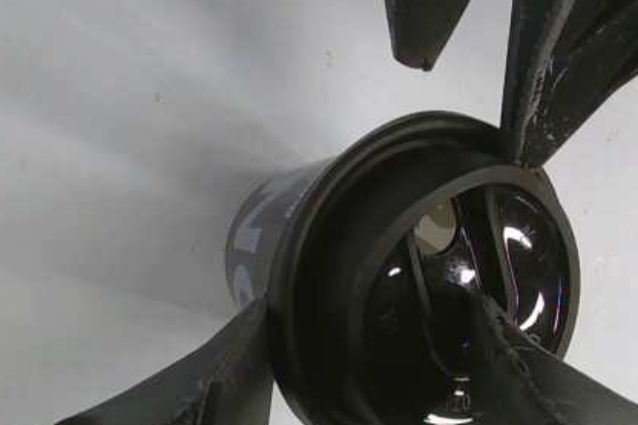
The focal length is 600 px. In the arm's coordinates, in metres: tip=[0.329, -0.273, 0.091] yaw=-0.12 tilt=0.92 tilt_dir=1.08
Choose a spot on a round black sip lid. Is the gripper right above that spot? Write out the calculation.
Round black sip lid: at (419, 223)
Going straight down, the gripper lands at: (370, 315)
Offset right in the picture ~ 0.006 m
Offset up in the picture ~ 0.023 m
Picture right, in the arm's axes = (cos(yaw), sin(yaw)) = (cos(-0.12), sin(-0.12)) = (0.993, -0.120)
Picture up, in the arm's axes = (-sin(yaw), cos(yaw)) = (0.120, 0.993)
Move = offset right * picture right + offset up * picture up = 0.006 * (0.993, -0.120) + 0.023 * (0.120, 0.993) = (0.009, 0.022) m
Goal = tip + move = (0.329, -0.273) + (0.009, 0.022) = (0.338, -0.251) m
Length of the move = sqrt(0.009**2 + 0.022**2) = 0.024 m
Lined up (within 0.02 m)? 0.024 >= 0.02, so no
